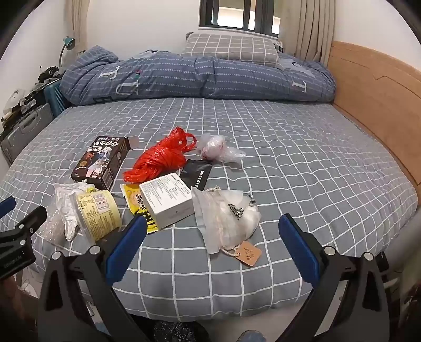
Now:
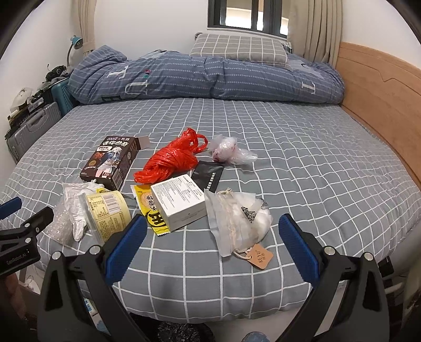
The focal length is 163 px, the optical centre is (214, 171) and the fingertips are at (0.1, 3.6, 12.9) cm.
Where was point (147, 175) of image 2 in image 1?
[136, 174]
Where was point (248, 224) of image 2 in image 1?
[236, 221]
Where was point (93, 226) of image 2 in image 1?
[83, 225]
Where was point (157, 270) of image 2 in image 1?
[146, 268]
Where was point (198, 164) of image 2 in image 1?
[187, 163]
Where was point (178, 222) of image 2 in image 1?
[166, 220]
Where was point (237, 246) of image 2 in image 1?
[225, 244]
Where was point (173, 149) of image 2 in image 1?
[161, 148]
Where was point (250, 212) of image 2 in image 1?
[237, 209]
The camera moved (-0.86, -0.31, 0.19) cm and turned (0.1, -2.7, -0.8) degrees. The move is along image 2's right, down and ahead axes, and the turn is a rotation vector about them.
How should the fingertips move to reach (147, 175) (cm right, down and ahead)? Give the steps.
Match in image 1: (136, 174)
Lens distortion: small
Without the rotation = (136, 174) rotated by (-0.1, 2.7, 0.8) degrees = (145, 173)
Disparity in x = 145 - 147 = -2 px, too small to triangulate
Estimated depth ≈ 27.9 cm
Right of the camera ≈ -12.3 cm
Down from the camera ≈ 0.8 cm
Offset = (right, down, depth) - fingertips = (-12.3, 0.8, 27.9) - (0.1, 3.6, 12.9) = (-12.4, -2.8, 15.0) cm
Would closing now pinch that exact spot? no
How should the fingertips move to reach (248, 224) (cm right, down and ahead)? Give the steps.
Match in image 1: (236, 221)
Lens distortion: small
Without the rotation = (236, 221) rotated by (-0.1, 2.7, 0.8) degrees = (243, 222)
Disparity in x = 243 - 248 = -5 px, too small to triangulate
Estimated depth ≈ 21.8 cm
Right of the camera ≈ 4.8 cm
Down from the camera ≈ 7.5 cm
Offset = (right, down, depth) - fingertips = (4.8, 7.5, 21.8) - (0.1, 3.6, 12.9) = (4.7, 3.9, 8.9) cm
Would closing now pinch that exact spot? no
